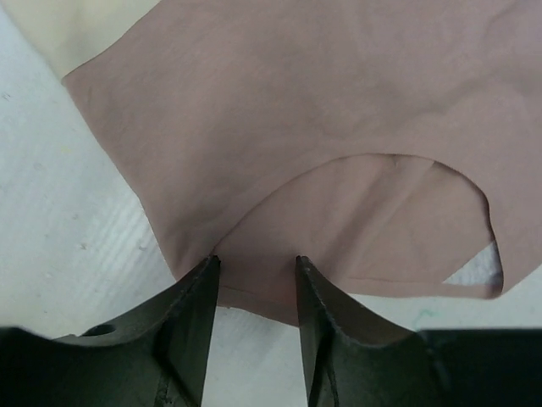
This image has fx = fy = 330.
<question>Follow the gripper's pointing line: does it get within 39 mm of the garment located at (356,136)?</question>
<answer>Nope.</answer>
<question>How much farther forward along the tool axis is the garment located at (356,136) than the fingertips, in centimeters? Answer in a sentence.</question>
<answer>In the gripper's forward direction, the gap from the tips to the garment located at (356,136) measures 3.9 cm.</answer>
